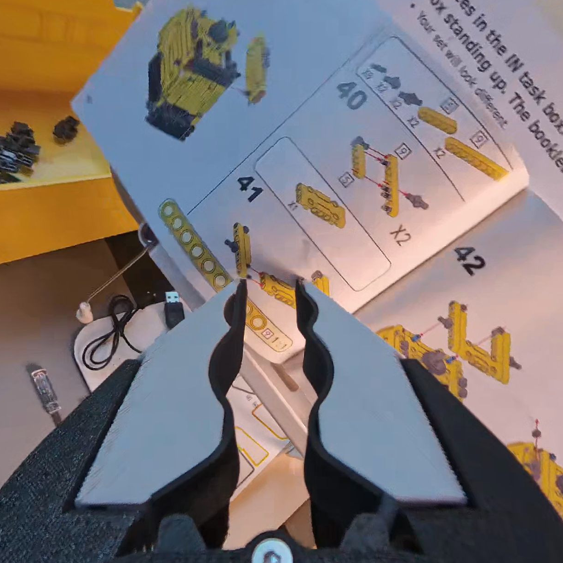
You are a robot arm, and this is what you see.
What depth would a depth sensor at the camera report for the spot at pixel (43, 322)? 28.8 cm
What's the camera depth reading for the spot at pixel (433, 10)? 15.6 cm
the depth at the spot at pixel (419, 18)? 15.7 cm
